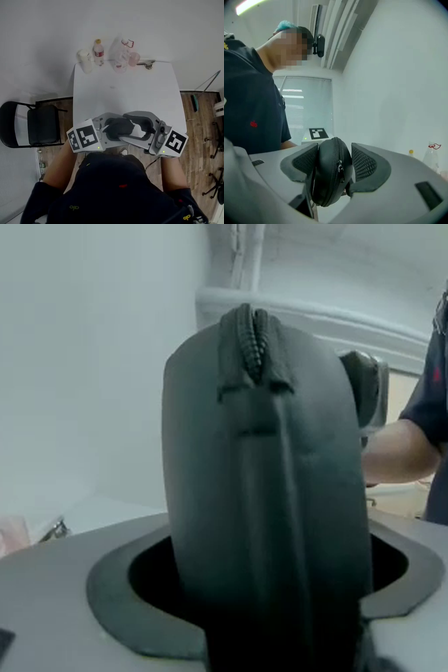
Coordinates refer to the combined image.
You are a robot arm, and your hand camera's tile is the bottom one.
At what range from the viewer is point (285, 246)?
1.576 metres

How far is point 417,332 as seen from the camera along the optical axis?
4.457ft

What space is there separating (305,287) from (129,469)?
2440mm

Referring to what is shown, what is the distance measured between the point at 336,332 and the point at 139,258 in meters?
2.040

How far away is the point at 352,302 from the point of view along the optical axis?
5.473ft

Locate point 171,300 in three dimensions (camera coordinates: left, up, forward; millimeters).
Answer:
(393, 944, 1131)

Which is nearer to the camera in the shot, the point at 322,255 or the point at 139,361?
the point at 139,361

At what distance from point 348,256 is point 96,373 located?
3029 mm

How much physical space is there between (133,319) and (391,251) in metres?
3.322

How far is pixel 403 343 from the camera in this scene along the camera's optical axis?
154.3 cm

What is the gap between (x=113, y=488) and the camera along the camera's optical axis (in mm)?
887

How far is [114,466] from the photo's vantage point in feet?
2.915

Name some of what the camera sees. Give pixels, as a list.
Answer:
- glasses case (264, 510)

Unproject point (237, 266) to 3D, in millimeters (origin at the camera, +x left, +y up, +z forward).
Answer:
(-41, 1918, 1626)

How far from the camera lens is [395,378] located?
2.116m

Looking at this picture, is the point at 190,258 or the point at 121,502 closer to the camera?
the point at 121,502

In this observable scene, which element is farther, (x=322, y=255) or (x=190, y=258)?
(x=322, y=255)

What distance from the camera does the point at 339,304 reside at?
1.699m
